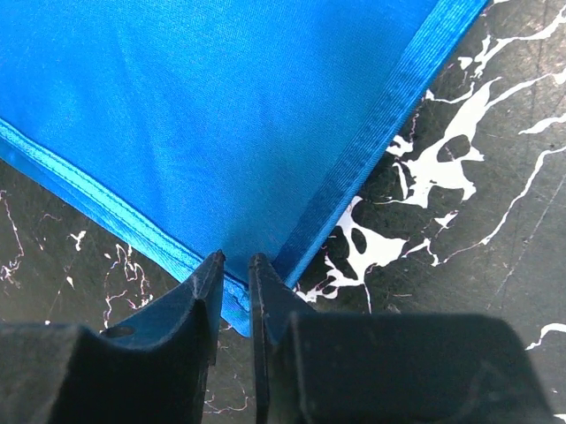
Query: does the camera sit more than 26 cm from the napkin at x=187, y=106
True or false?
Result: False
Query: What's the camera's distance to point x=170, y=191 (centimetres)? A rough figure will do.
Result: 15 cm from the camera.
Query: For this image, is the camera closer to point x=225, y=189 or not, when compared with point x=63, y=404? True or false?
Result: False
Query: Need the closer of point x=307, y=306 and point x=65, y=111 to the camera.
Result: The closer one is point x=307, y=306.
